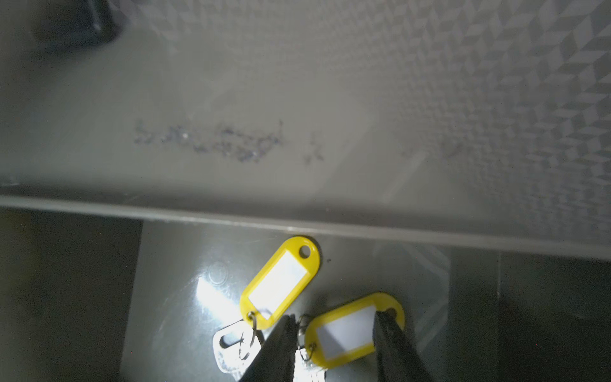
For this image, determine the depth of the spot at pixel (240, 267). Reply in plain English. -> Roughly 11.9 centimetres.
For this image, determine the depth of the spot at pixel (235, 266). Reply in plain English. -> Roughly 11.9 centimetres.
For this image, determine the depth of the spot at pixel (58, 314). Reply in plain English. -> Roughly 8.9 centimetres.
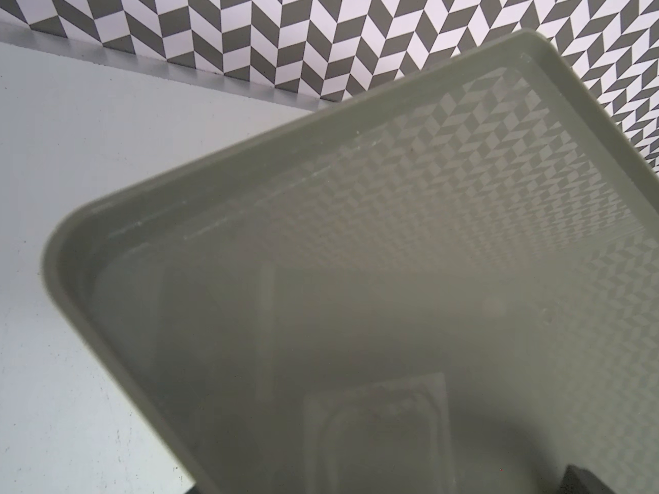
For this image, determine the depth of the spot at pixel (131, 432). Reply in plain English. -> Roughly 23.4 centimetres.
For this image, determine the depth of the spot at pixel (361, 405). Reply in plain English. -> Roughly 8.5 centimetres.
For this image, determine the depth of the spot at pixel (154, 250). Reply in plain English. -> Roughly 8.7 centimetres.
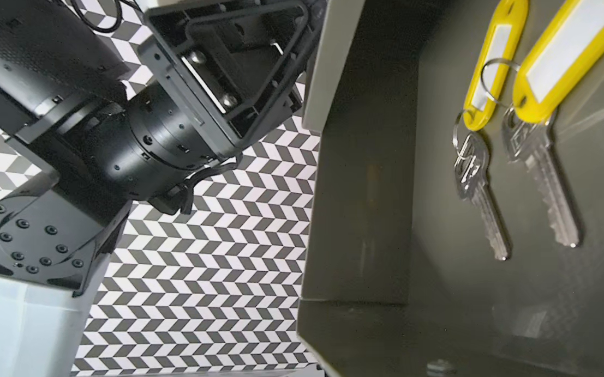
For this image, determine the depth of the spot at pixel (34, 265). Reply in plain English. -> Roughly 29.3 centimetres.
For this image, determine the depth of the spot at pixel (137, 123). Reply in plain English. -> Roughly 25.8 centimetres.
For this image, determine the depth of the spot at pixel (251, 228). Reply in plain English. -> Roughly 70.4 centimetres.
